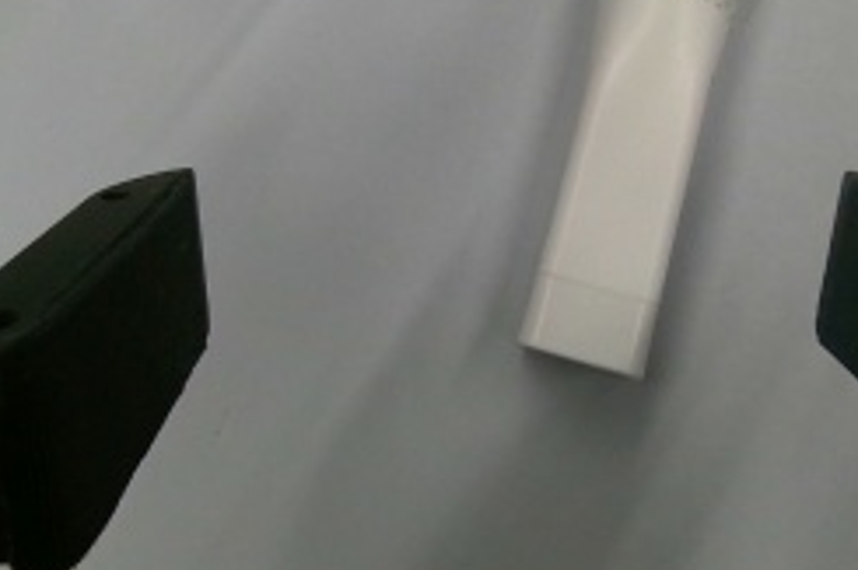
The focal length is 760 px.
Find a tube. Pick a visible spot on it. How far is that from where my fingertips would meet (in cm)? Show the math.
Where the fingertips would meet: at (523, 250), depth ~ 11.4 cm
Tube: at (646, 110), depth ~ 13.4 cm
Forward = object depth - fingertip depth = 13.4 - 11.4 = 2.0 cm
Right of the fingertips ~ 2.3 cm
Down from the fingertips ~ -2.3 cm
Total distance = sqrt(forward**2 + right**2 + down**2) = sqrt(2.0**2 + 2.3**2 + (-2.3)**2) = 3.8 cm
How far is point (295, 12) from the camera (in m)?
0.16
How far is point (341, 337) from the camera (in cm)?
14.1
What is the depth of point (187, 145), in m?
0.15
